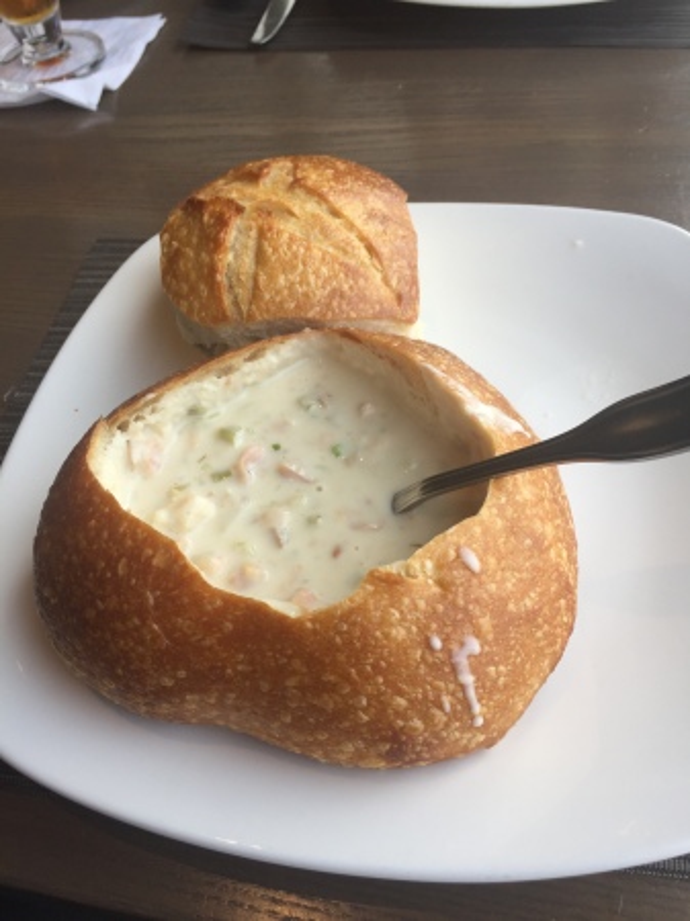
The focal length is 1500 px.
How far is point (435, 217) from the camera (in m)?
0.594
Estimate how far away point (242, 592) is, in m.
0.434
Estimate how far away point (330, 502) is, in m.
0.453
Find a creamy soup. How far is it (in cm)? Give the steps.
Location: (289, 471)
Opposite edges: (101, 475), (482, 451)
Size in pixels = √((482 - 101)² + (475 - 451)²) = 382 px
True size ≈ 11.8 cm
Depth = focal length × true size / size in pixels = 1500 × 11.8 / 382 = 46.3 cm
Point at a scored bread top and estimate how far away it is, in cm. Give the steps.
Location: (293, 246)
Opposite edges: (162, 250), (416, 242)
Size in pixels = √((416 - 162)² + (250 - 242)²) = 254 px
True size ≈ 9.2 cm
Depth = focal length × true size / size in pixels = 1500 × 9.2 / 254 = 54.3 cm
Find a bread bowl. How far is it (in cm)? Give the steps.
Location: (338, 645)
Opposite edges: (39, 527), (572, 588)
Size in pixels = √((572 - 39)² + (588 - 527)²) = 536 px
True size ≈ 15.5 cm
Depth = focal length × true size / size in pixels = 1500 × 15.5 / 536 = 43.4 cm
